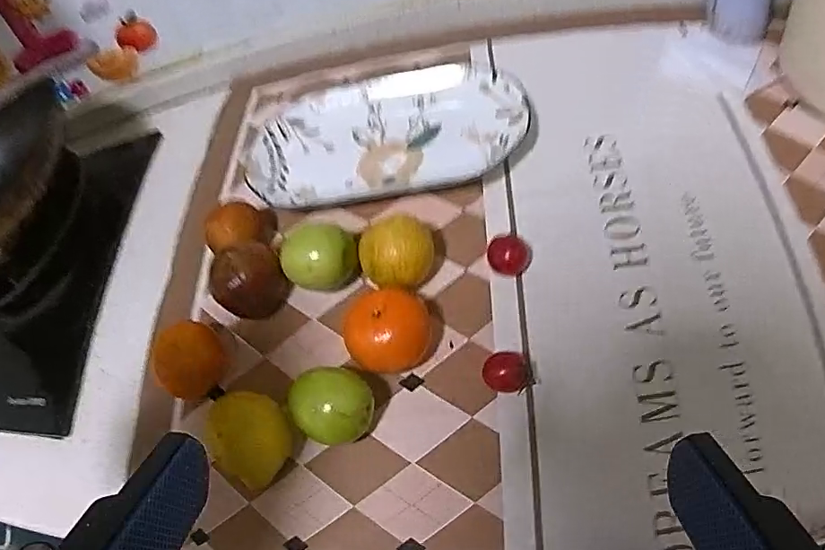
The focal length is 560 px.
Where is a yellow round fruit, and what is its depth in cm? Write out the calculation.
Position in the image: (398, 246)
Edge pixels: (359, 250), (435, 250)
Span in pixels = 435 - 359 = 76 px
Actual span ≈ 5.8 cm
Depth = focal length · actual span / span in pixels = 560 · 5.8 / 76 = 42.7 cm
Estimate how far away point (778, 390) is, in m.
0.333
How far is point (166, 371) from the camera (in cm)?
40.1
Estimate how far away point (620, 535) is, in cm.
31.2
